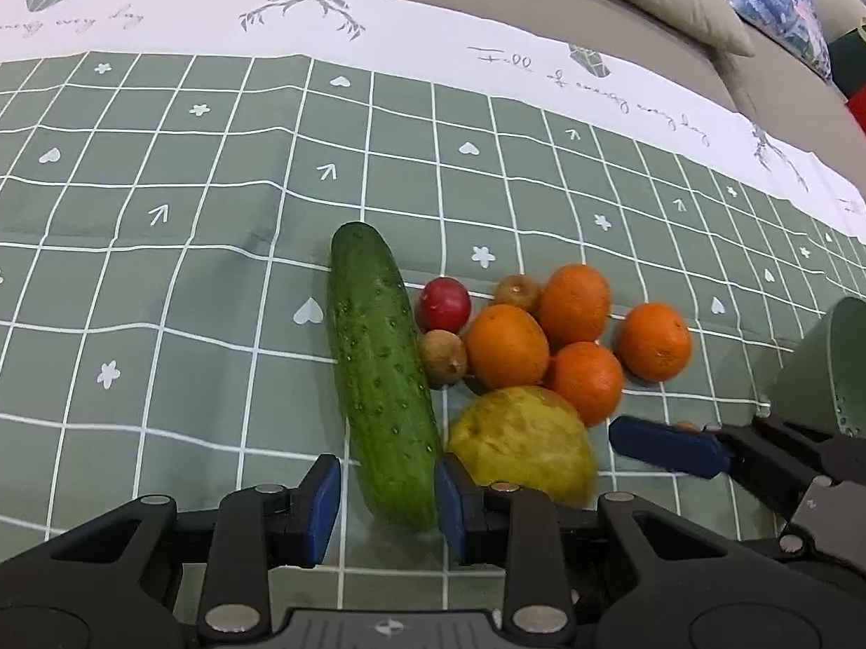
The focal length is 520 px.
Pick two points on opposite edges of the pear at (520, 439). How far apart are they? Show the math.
Actual size ≈ 6.1 cm
Edge pixels: (451, 424), (595, 455)
Apparent size = √((595 - 451)² + (455 - 424)²) = 147 px
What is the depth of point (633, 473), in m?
0.256
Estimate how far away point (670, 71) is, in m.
0.505
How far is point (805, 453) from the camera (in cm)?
14.3
